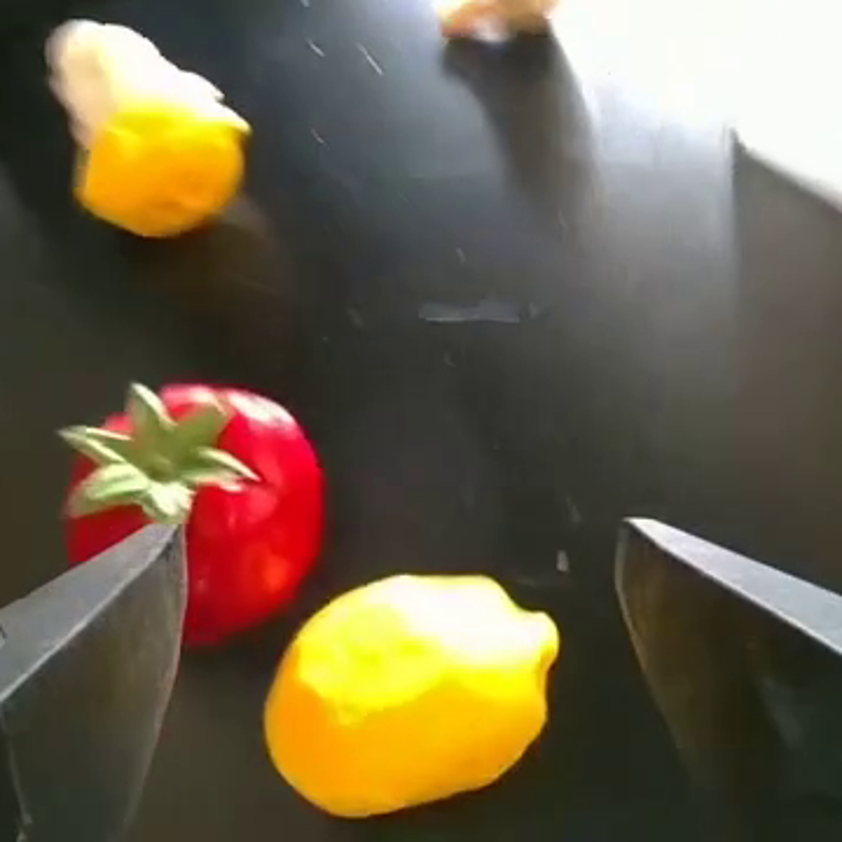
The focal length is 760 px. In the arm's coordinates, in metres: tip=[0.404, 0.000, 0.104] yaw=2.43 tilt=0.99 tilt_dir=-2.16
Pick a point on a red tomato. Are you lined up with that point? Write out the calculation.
Red tomato: at (214, 506)
Spot straight below the gripper: (449, 684)
Offset right in the image ≈ -0.052 m
Offset up in the image ≈ 0.040 m
Image right, in the arm's axes = (cos(yaw), sin(yaw)) = (cos(2.43), sin(2.43)) = (-0.757, 0.653)
Image up, in the arm's axes = (-sin(yaw), cos(yaw)) = (-0.653, -0.757)
Move = offset right × image right + offset up × image up = -0.052 × (-0.757, 0.653) + 0.040 × (-0.653, -0.757) = (0.013, -0.064) m
New position = tip + move = (0.404, 0.000) + (0.013, -0.064) = (0.417, -0.064) m
Length of the move = √(0.013² + (-0.064)²) = 0.065 m
Lined up (within 0.02 m)? 0.065 ≥ 0.02, so no
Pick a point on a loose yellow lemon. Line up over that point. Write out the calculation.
Loose yellow lemon: at (415, 679)
Spot straight below the gripper: (449, 684)
Offset right in the image ≈ -0.008 m
Offset up in the image ≈ 0.001 m
Image right, in the arm's axes = (cos(yaw), sin(yaw)) = (cos(2.43), sin(2.43)) = (-0.757, 0.653)
Image up, in the arm's axes = (-sin(yaw), cos(yaw)) = (-0.653, -0.757)
Move = offset right × image right + offset up × image up = -0.008 × (-0.757, 0.653) + 0.001 × (-0.653, -0.757) = (0.005, -0.006) m
New position = tip + move = (0.404, 0.000) + (0.005, -0.006) = (0.409, -0.006) m
Length of the move = √(0.005² + (-0.006)²) = 0.008 m
Lined up to begin with (within 0.02 m)? 0.008 < 0.02, so yes
